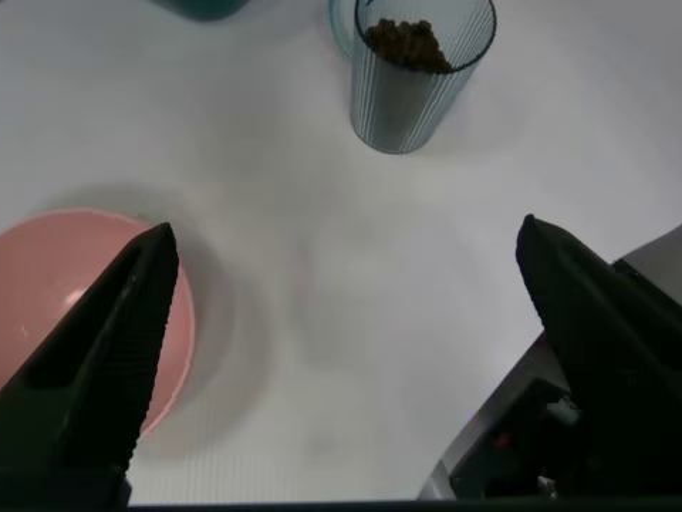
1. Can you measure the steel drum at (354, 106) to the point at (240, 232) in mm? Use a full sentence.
This photo doesn't show any steel drum.
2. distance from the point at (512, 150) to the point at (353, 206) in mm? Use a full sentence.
The point at (512, 150) and the point at (353, 206) are 136 mm apart.
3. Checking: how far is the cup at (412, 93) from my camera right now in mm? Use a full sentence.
From the lens, the cup at (412, 93) is about 280 mm away.
